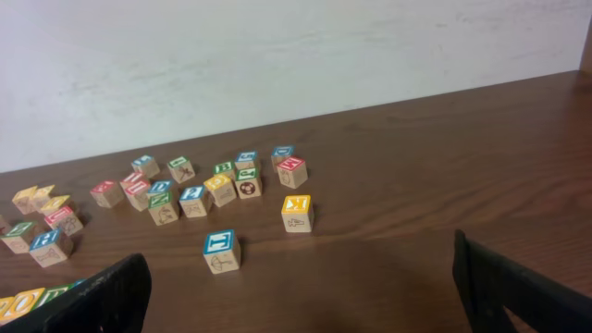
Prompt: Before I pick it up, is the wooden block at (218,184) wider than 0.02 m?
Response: Yes.

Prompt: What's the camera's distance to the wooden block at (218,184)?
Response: 0.406 m.

